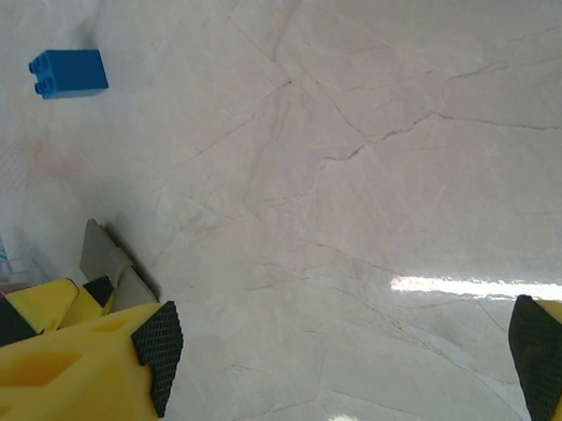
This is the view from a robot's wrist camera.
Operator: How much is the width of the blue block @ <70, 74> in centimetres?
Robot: 3.5 centimeters.
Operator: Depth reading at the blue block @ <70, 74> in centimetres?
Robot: 32.2 centimeters.
